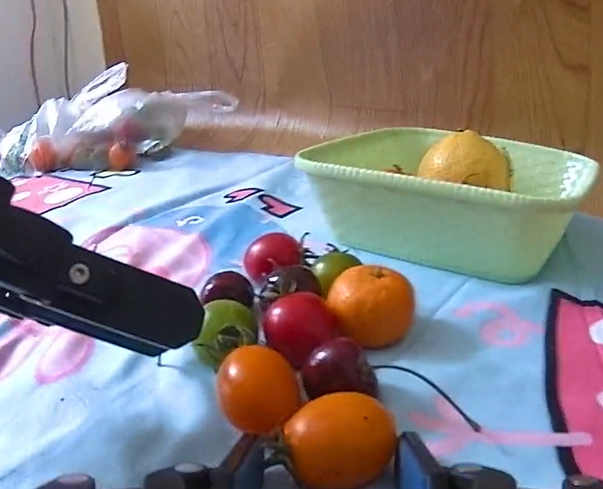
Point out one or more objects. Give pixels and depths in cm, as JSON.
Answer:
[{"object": "mandarin", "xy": [372, 304], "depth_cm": 21.1}, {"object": "big yellow citrus", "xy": [464, 161], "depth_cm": 32.7}, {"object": "pale green bowl", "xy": [432, 221], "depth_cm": 27.1}, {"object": "green tomato", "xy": [227, 324], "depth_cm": 20.2}, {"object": "plastic bag", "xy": [106, 129], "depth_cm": 55.5}]

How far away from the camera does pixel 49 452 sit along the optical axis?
0.561ft

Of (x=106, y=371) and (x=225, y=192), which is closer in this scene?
(x=106, y=371)

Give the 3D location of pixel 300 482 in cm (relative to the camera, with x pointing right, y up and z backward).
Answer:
(-0.1, -6.9, -14.2)

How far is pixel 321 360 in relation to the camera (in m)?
0.179

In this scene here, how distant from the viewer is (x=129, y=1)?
0.673 meters

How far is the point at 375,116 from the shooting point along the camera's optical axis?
20.80 inches

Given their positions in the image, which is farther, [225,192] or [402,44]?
[402,44]

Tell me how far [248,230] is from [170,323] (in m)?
0.223

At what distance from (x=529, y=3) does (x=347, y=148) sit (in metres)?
0.210

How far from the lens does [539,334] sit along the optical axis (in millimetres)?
220

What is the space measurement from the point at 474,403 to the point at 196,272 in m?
0.176

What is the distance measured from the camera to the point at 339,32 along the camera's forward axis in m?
0.506

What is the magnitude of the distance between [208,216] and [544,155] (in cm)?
25.5

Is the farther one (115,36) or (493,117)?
(115,36)

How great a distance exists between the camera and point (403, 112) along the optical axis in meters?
0.507

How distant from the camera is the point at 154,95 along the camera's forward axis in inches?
22.29

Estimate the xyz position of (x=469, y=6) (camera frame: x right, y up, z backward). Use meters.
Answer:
(0.143, 0.215, -0.419)
